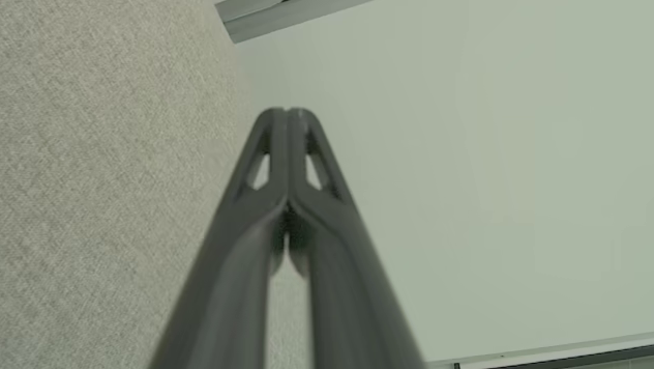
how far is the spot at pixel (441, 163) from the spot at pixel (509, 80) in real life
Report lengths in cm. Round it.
Straight line: 19 cm.
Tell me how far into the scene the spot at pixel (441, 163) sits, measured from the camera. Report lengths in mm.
The spot at pixel (441, 163) sits about 903 mm away.
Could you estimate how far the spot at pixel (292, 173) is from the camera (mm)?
Looks like 83 mm.
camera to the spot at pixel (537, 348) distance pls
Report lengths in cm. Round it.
Somewhere near 122 cm.
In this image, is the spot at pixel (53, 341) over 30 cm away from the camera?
No.
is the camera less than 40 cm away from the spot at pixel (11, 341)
Yes.
